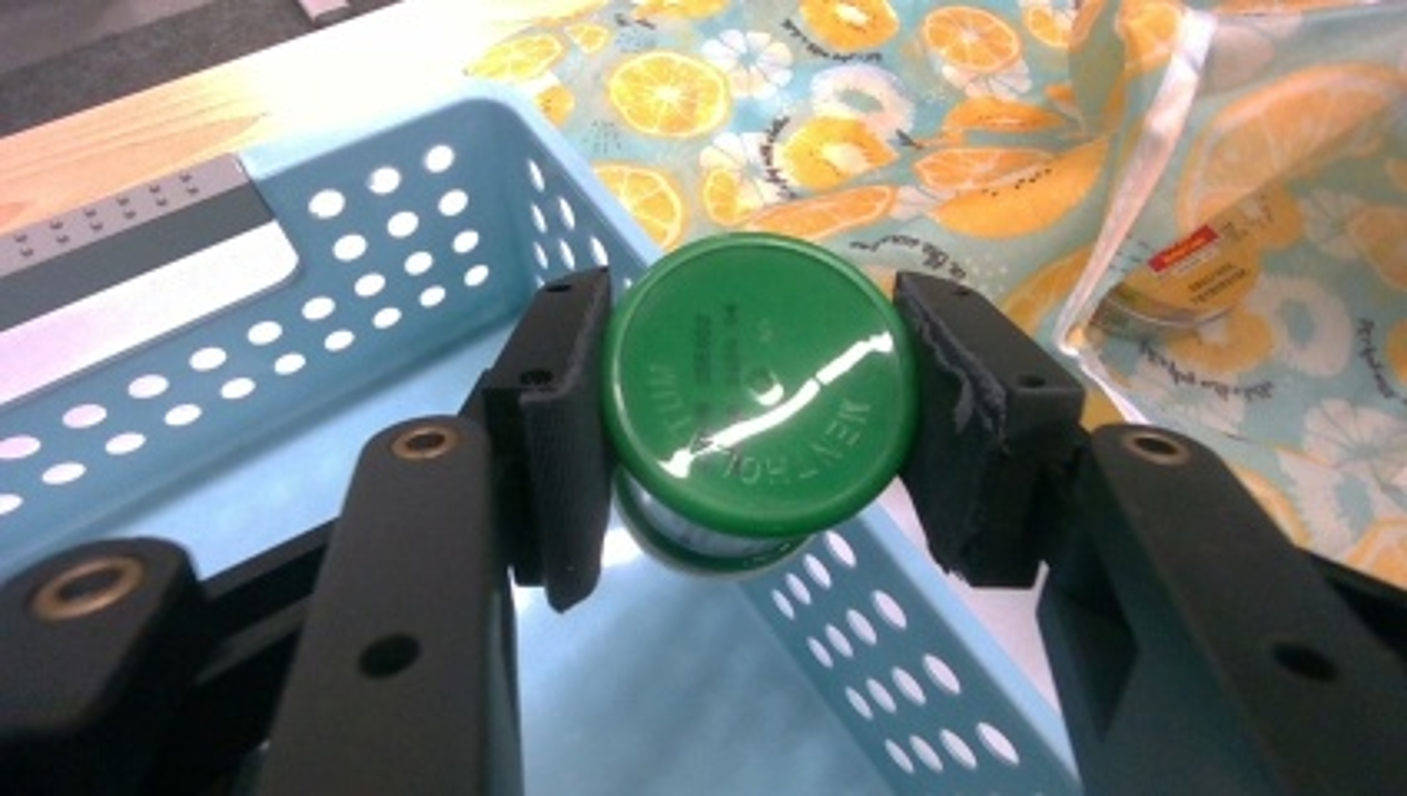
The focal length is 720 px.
<question>Does the green lid at column 758, row 359 surpass 60 mm in width?</question>
<answer>Nope</answer>
<question>depth from camera for the green lid at column 758, row 359
Reply in plain English.</question>
<answer>From the lens, the green lid at column 758, row 359 is about 82 mm away.</answer>
